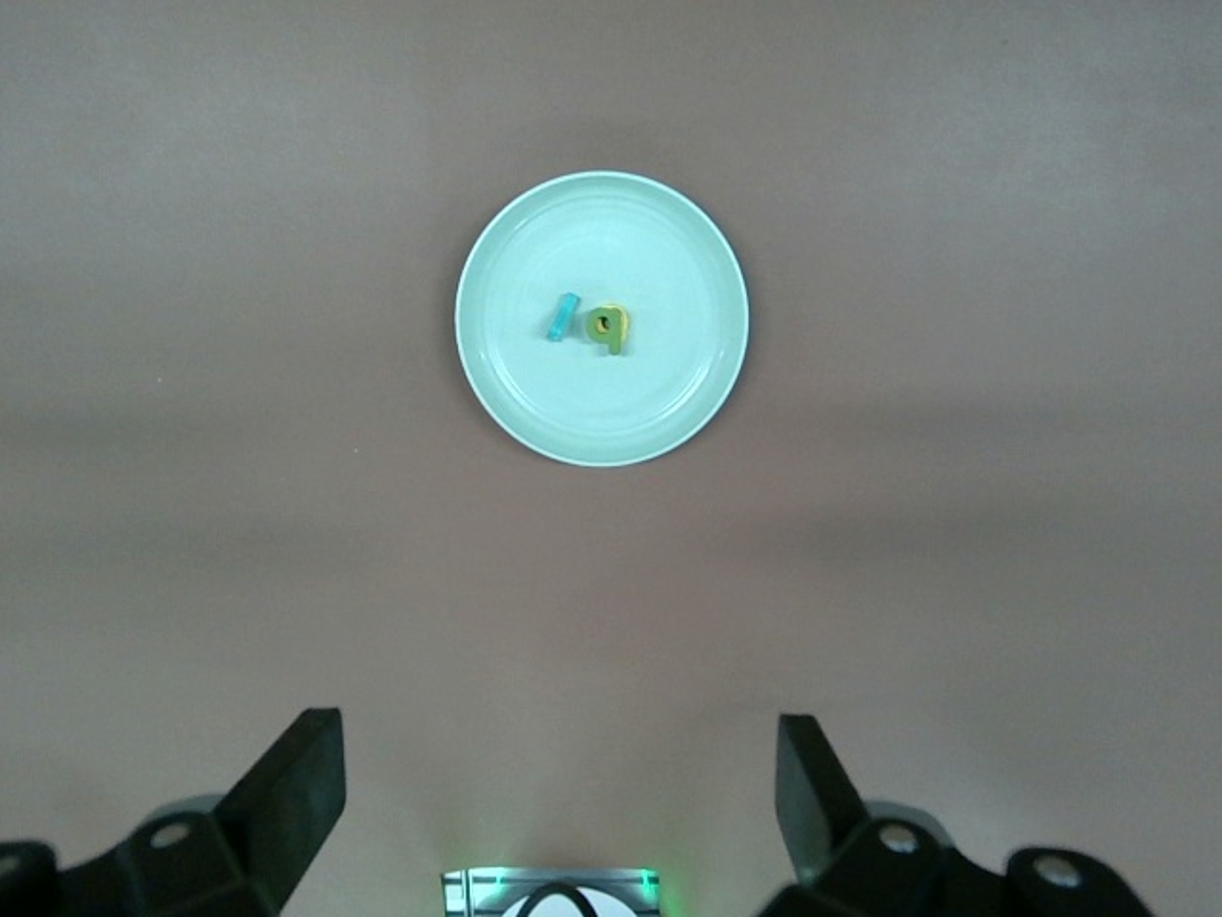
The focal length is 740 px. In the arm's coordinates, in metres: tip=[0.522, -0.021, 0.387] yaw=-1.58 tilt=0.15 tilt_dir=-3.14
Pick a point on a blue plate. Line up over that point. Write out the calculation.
Blue plate: at (604, 237)
Going straight down, the gripper lands at: (593, 403)
Gap right in the image ≈ 0.010 m
Gap up in the image ≈ 0.115 m
Image right, in the arm's axes = (cos(yaw), sin(yaw)) = (cos(-1.58), sin(-1.58)) = (-0.009, -1.000)
Image up, in the arm's axes = (-sin(yaw), cos(yaw)) = (1.000, -0.009)
Move = gap right · image right + gap up · image up = 0.010 · (-0.009, -1.000) + 0.115 · (1.000, -0.009) = (0.115, -0.011) m
New position = tip + move = (0.522, -0.021) + (0.115, -0.011) = (0.637, -0.032) m
Distance to move = √(0.115² + (-0.011)²) = 0.116 m
Already lined up (within 0.02 m)? 0.116 ≥ 0.02, so no
